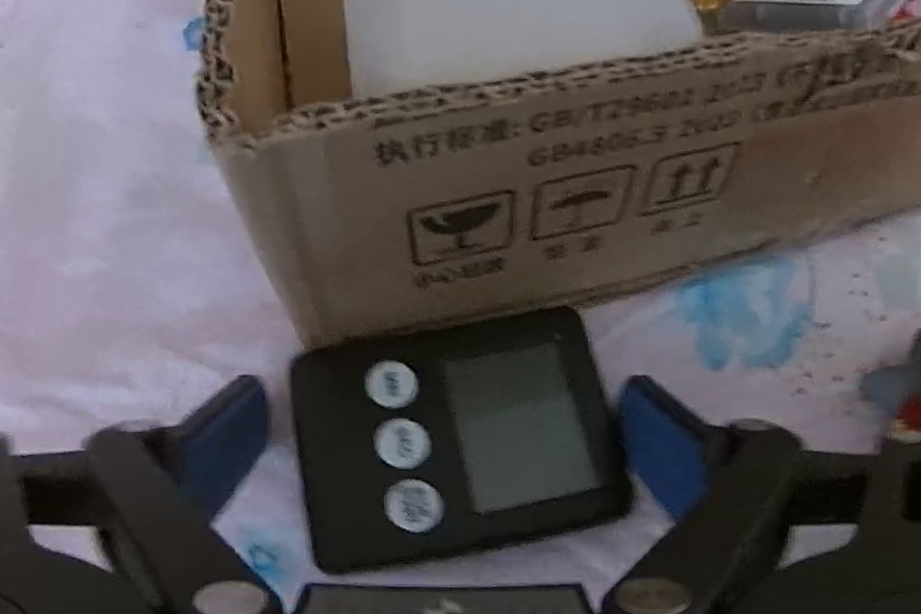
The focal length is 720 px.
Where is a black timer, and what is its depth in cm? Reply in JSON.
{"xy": [479, 435], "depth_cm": 14.7}
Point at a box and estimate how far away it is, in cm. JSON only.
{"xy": [442, 204], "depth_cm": 12.7}
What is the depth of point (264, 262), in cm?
13.4
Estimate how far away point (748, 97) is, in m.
0.122
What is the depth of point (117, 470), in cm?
8.3
